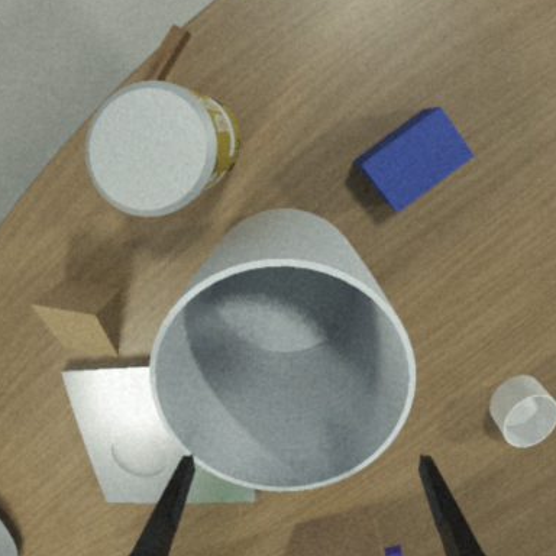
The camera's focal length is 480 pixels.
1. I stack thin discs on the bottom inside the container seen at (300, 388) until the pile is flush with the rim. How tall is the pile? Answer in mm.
about 152 mm
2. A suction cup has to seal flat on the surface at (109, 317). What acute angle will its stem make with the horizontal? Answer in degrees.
about 0°
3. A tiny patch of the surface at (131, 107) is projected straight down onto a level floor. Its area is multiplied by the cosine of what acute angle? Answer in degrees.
about 0°
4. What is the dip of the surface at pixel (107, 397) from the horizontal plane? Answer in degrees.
about 0°
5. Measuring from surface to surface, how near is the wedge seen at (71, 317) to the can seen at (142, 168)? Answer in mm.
about 94 mm
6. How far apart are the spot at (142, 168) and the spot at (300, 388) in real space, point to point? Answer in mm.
about 182 mm
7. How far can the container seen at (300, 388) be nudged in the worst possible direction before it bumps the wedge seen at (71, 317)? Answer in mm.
about 69 mm
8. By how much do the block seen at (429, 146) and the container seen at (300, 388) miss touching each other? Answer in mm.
about 37 mm
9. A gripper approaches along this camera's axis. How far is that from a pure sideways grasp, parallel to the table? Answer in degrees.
about 73°
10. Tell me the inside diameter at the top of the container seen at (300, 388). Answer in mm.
about 118 mm
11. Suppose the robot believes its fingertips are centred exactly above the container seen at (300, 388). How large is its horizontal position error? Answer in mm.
about 11 mm
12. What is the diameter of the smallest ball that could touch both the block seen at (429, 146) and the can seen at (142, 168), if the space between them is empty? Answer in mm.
about 79 mm
